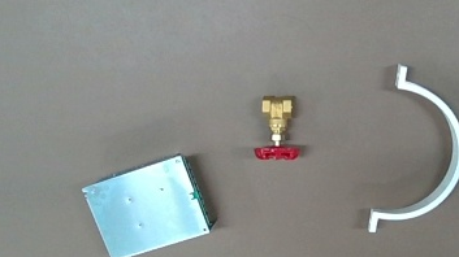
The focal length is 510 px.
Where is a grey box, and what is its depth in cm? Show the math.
Pixel: (147, 208)
Endpoints: (136, 169), (161, 247)
Apparent size = √((161 - 136)² + (247 - 169)²) = 82 px
Real size ≈ 9.8 cm
Depth = focal length · real size / apparent size = 510 · 9.8 / 82 = 61.0 cm
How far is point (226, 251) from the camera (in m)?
0.64
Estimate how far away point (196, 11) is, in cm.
58.9
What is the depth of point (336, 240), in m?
0.62
